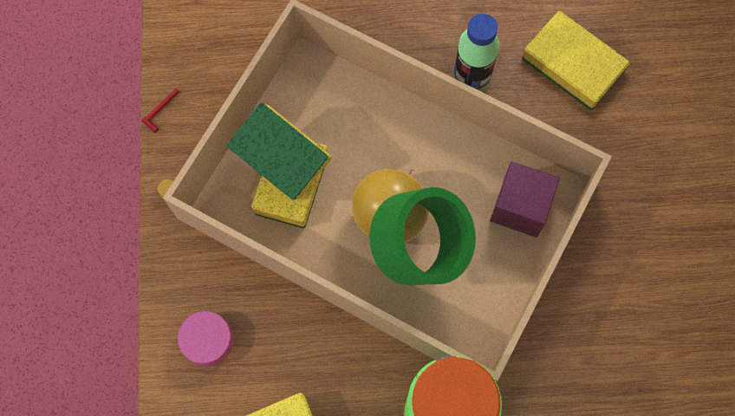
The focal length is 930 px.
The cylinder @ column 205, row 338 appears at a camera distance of 955 mm.
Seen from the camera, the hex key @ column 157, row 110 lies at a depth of 1050 mm.
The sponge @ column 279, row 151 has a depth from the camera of 951 mm.
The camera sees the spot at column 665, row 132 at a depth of 1040 mm.
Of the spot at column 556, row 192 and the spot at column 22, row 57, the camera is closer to the spot at column 556, row 192.
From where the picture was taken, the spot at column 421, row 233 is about 1007 mm away.
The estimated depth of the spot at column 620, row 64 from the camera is 1037 mm.
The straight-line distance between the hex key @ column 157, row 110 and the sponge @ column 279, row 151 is 185 mm.
